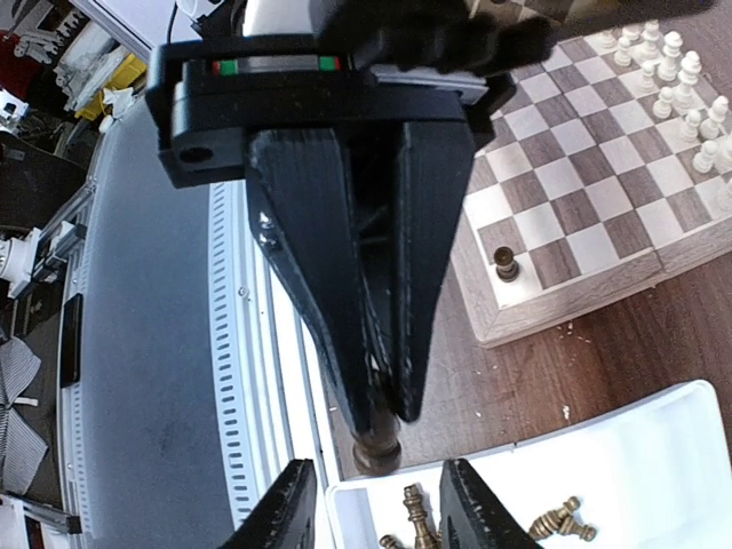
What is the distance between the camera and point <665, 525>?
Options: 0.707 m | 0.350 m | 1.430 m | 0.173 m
0.173 m
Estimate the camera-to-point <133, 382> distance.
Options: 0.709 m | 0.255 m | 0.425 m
0.425 m
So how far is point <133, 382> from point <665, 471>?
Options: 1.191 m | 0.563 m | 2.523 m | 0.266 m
0.563 m
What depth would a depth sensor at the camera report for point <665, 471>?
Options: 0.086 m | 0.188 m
0.188 m
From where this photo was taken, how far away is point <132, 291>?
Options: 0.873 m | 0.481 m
0.481 m
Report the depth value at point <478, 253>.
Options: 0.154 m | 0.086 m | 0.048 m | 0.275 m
0.275 m
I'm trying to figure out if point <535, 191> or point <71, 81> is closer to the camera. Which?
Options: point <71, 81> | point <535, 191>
point <535, 191>
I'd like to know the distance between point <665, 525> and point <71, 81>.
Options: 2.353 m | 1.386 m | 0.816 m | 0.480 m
1.386 m
